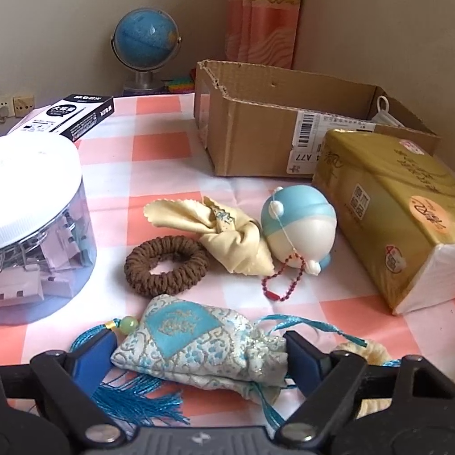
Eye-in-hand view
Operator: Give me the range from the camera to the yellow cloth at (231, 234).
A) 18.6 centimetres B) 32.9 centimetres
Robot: A
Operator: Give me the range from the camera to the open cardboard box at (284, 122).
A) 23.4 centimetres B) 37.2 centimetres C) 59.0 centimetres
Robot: A
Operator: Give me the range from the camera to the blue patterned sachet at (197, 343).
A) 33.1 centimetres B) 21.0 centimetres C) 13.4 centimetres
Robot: C
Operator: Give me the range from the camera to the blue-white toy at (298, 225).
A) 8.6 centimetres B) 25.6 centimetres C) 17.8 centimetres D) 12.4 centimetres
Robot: C
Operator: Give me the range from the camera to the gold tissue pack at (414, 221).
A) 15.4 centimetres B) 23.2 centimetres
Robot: A
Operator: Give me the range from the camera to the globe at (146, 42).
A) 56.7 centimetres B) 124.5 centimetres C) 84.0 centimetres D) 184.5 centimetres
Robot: C
